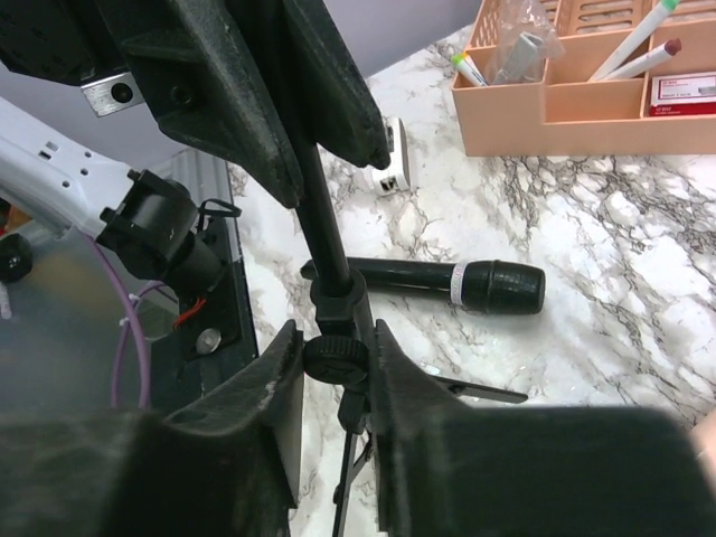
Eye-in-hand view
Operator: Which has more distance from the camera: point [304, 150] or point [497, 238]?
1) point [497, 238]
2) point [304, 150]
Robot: 1) point [497, 238]
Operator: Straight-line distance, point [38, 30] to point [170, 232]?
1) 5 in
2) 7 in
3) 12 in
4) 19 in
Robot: 3) 12 in
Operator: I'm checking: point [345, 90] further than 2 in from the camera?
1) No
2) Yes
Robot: 2) Yes
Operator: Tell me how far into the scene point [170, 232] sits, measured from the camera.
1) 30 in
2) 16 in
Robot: 2) 16 in
